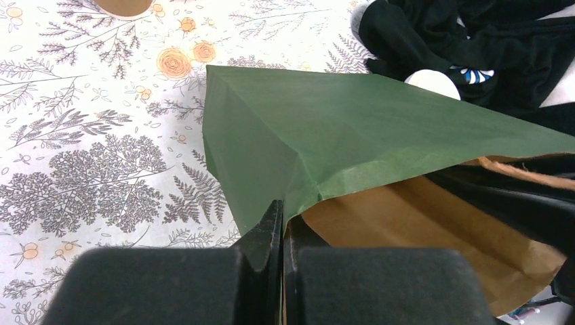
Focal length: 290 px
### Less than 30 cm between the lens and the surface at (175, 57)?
no

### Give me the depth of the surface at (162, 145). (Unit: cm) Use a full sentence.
The surface at (162, 145) sits 33.5 cm from the camera.

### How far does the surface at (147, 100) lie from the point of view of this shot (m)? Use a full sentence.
The surface at (147, 100) appears at a camera distance of 0.335 m.

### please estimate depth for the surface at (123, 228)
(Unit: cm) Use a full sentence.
Looking through the camera, the surface at (123, 228) is about 30.9 cm away.

